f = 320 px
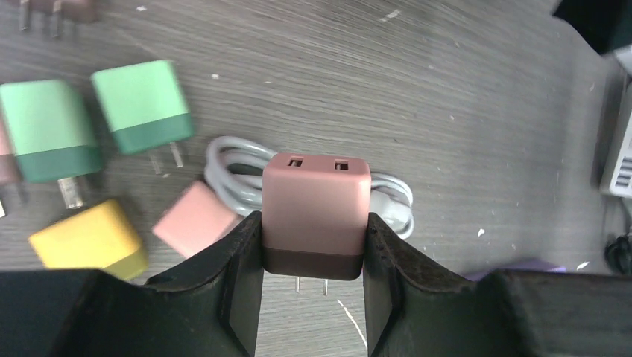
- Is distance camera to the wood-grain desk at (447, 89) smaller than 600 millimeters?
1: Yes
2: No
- 1
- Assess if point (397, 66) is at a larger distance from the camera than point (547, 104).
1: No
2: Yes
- 1
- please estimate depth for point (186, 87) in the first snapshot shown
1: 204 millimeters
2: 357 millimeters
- 1
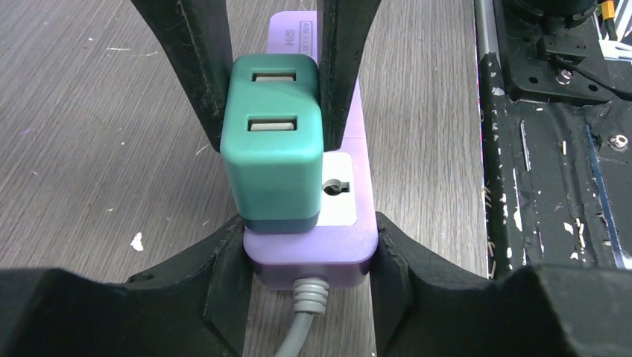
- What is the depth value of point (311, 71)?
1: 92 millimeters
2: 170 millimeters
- 1
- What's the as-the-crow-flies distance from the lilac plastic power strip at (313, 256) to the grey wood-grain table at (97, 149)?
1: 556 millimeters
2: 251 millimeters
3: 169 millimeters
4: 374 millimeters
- 3
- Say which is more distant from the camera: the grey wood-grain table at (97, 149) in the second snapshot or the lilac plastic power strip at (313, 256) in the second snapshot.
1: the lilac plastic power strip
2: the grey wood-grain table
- 2
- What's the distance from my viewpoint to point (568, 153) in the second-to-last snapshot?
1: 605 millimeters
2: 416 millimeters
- 2
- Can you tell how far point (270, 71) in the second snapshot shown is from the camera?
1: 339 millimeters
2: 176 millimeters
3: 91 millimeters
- 3
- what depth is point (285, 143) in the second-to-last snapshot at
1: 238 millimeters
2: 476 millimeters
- 1
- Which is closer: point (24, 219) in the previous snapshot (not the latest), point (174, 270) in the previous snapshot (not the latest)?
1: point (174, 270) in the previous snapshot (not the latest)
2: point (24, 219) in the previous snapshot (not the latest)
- 1
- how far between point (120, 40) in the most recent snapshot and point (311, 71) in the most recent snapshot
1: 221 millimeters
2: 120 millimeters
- 1
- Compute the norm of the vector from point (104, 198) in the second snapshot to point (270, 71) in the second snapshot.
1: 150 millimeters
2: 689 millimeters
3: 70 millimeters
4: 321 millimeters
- 1
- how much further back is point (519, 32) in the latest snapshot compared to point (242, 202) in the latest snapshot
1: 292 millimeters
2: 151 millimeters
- 2
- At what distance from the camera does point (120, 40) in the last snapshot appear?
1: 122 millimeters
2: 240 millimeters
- 2
